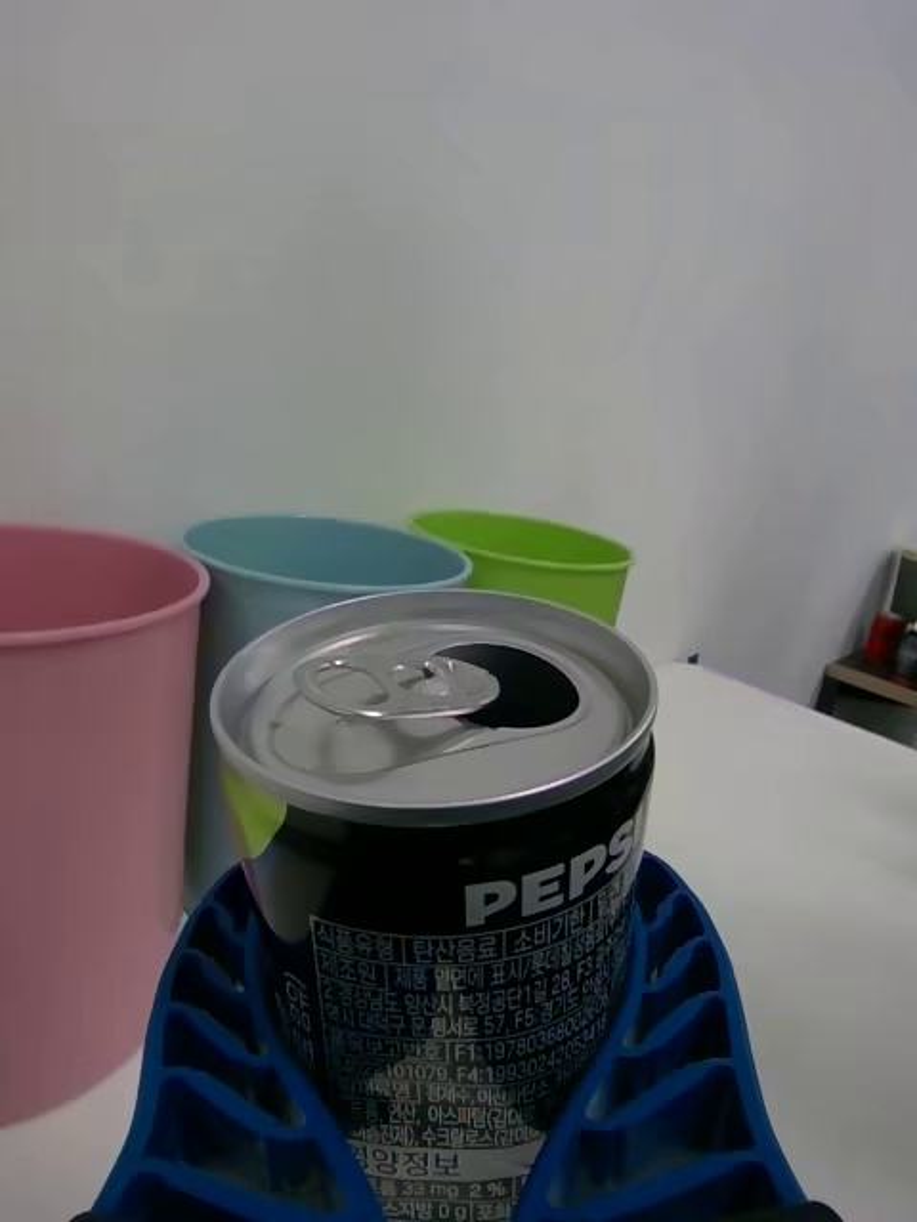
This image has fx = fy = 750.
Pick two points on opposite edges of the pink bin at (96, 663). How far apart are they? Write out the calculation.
True size ≈ 25.6 cm
Edges: (104, 535), (104, 1075)
Apparent size = 1075 − 535 = 540 px
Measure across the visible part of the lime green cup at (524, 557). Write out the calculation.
True size ≈ 16.1 cm
Edges: (415, 530), (624, 583)
Apparent size = √((624 − 415)² + (583 − 530)²) = 216 px
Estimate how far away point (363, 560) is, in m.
0.505
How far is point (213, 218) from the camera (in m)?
0.412
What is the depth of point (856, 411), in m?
1.188
